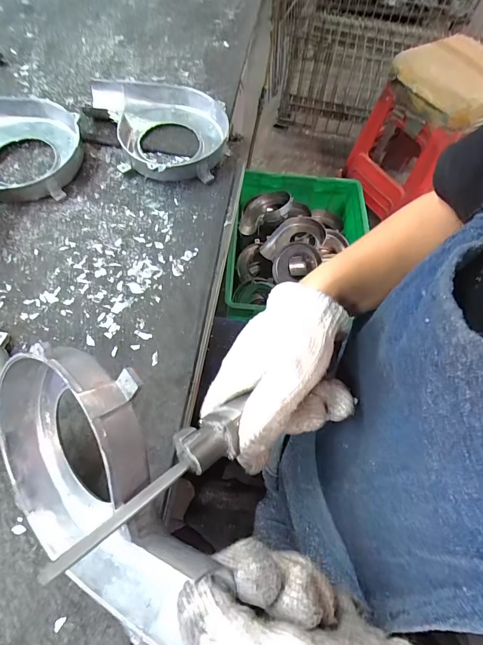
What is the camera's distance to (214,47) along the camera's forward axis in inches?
23.49

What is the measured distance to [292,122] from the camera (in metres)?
1.388

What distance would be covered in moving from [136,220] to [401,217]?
0.959ft

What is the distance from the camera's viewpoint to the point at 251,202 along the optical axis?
1159mm

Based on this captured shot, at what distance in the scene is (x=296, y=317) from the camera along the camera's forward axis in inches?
10.28

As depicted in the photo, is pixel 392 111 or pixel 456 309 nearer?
pixel 456 309

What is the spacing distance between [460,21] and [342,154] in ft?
1.896

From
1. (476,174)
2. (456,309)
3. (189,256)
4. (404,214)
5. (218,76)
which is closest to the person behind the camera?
(456,309)

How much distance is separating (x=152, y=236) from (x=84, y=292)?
102 millimetres

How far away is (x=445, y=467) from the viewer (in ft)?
0.570

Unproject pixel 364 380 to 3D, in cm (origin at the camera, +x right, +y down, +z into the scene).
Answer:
(9.9, 4.6, 28.9)

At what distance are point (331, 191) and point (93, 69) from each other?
77.5 centimetres

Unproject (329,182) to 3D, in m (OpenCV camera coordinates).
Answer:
(0.270, -0.428, 1.097)

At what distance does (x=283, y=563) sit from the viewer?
19.3cm

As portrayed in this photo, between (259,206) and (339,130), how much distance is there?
1.741ft

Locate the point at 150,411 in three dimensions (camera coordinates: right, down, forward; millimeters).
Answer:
(-82, 81, 325)

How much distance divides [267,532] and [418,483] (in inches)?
10.32

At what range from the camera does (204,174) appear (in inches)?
18.00

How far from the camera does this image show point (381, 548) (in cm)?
20.3

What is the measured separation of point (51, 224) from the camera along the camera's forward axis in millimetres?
419

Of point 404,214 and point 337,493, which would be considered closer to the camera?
point 337,493

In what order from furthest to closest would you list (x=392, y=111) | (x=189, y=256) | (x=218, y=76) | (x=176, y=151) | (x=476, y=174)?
(x=392, y=111)
(x=218, y=76)
(x=176, y=151)
(x=189, y=256)
(x=476, y=174)

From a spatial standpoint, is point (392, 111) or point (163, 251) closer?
point (163, 251)
